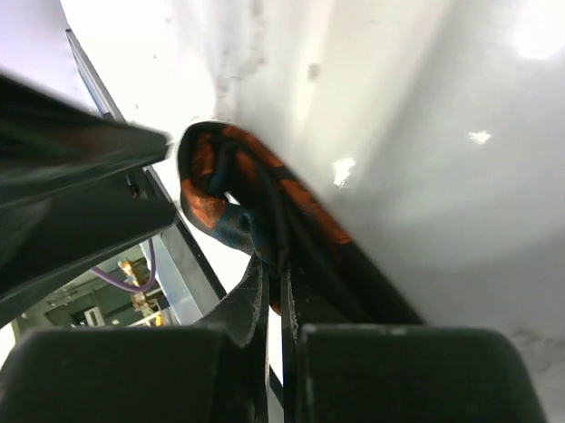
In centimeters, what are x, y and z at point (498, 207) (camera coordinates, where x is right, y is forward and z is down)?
(4.3, 7.0, -0.1)

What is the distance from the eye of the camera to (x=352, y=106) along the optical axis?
94mm

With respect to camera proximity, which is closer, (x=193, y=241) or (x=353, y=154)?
(x=353, y=154)

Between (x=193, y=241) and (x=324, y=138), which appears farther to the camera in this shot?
(x=193, y=241)

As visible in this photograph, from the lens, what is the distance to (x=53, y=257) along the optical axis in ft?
0.460

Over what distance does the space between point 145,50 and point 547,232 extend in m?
0.250

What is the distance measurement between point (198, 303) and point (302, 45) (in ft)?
1.304

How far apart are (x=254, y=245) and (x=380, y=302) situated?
0.160 feet

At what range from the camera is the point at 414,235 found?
0.305 ft

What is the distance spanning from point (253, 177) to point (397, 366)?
0.115m

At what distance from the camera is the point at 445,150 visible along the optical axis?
2.98 inches

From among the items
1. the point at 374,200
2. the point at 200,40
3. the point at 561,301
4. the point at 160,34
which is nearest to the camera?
the point at 561,301

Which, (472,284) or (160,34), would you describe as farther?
(160,34)

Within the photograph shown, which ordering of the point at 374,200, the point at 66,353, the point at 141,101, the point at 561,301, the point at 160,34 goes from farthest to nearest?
the point at 141,101 → the point at 160,34 → the point at 374,200 → the point at 561,301 → the point at 66,353

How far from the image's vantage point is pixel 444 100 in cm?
7.1

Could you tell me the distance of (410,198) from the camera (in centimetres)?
9.0

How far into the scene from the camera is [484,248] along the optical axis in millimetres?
77

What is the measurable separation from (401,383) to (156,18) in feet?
0.728

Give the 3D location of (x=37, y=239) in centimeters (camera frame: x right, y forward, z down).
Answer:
(-10.1, 14.4, 1.2)

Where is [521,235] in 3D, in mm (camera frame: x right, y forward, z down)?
(47, 69, 5)

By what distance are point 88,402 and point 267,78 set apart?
113mm

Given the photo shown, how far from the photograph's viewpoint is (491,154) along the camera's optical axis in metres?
0.068

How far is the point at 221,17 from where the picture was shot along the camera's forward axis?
0.134m
